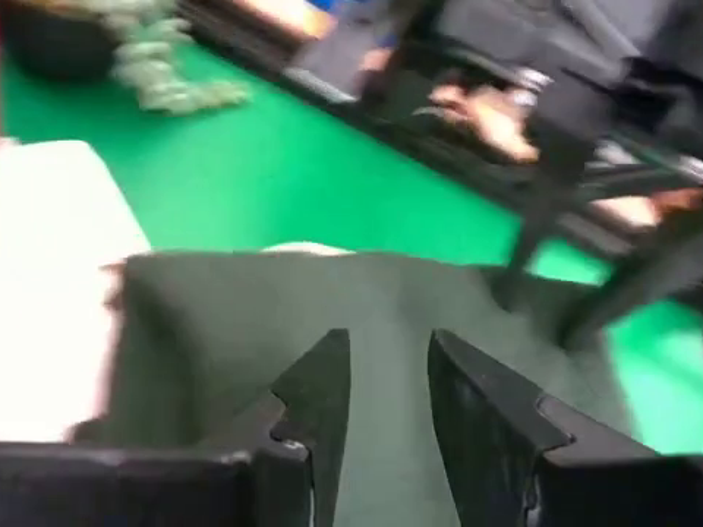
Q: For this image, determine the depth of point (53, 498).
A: 3.5 centimeters.
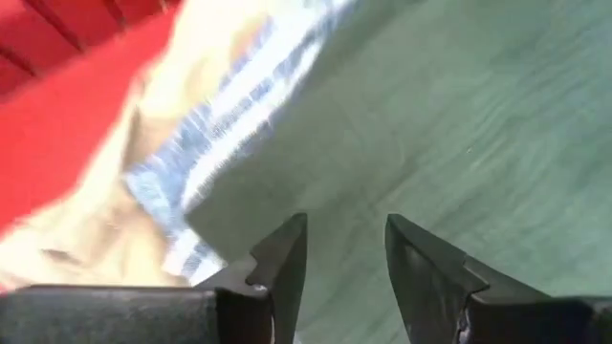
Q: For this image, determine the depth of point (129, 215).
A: 15.9 centimeters.
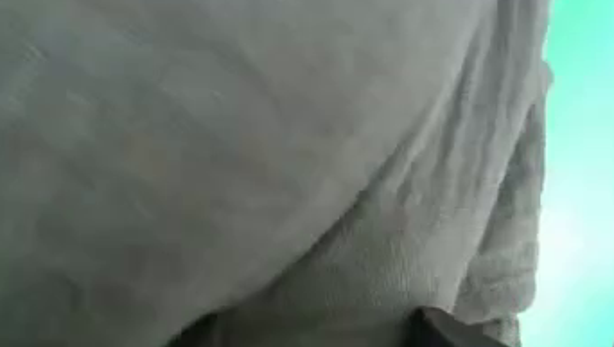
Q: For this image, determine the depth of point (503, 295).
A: 11.4 centimeters.
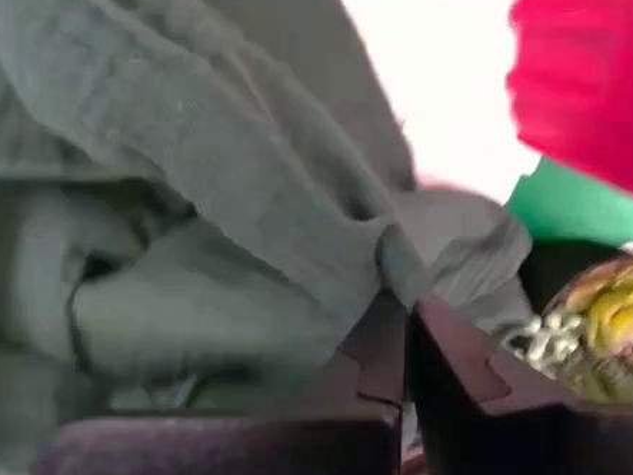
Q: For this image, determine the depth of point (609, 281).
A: 24.9 centimeters.
